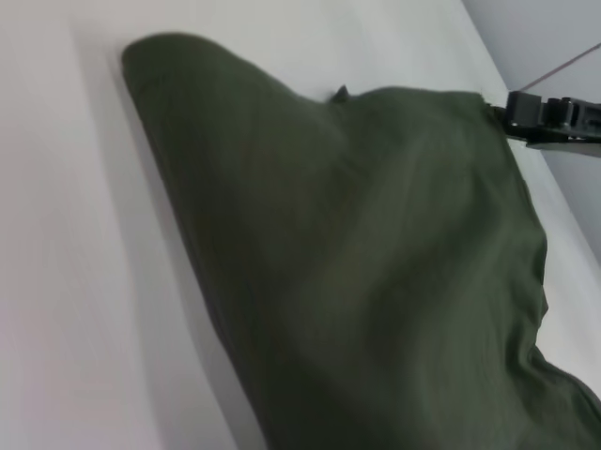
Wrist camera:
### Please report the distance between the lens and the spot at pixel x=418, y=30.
approximately 57.3 cm

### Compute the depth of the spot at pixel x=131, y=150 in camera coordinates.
approximately 21.2 cm

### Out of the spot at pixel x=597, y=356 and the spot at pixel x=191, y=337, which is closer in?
the spot at pixel x=191, y=337

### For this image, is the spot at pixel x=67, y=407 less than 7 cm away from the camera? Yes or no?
no

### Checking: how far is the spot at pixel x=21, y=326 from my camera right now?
approximately 15.5 cm

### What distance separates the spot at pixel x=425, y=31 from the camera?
approximately 59.0 cm

